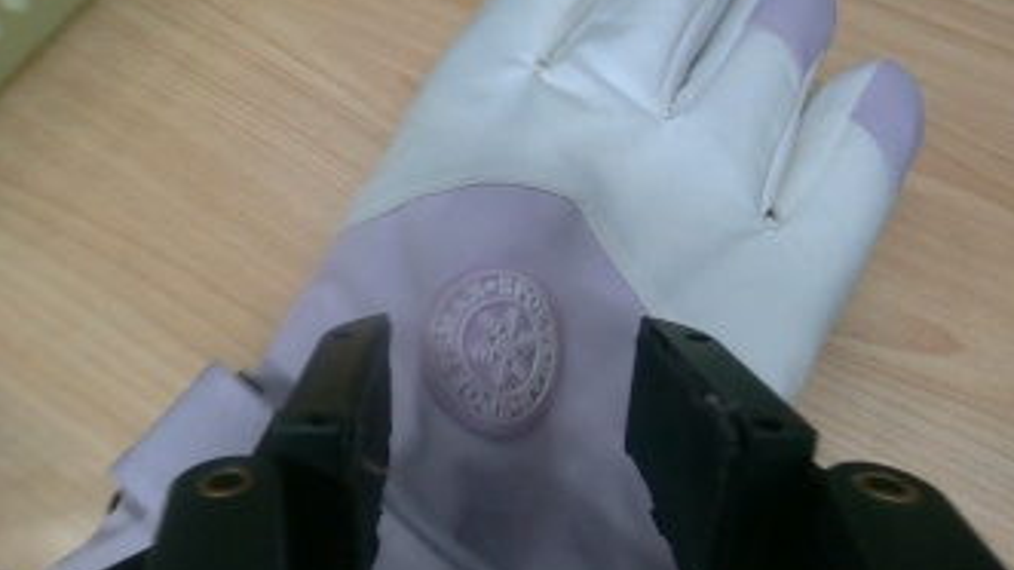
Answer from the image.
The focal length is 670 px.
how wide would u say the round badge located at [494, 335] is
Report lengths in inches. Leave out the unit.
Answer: 0.8
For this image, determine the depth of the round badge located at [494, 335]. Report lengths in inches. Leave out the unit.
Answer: 4.3
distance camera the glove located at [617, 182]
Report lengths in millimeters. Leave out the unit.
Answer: 125
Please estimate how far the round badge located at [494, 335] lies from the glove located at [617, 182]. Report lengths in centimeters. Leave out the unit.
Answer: 4.1
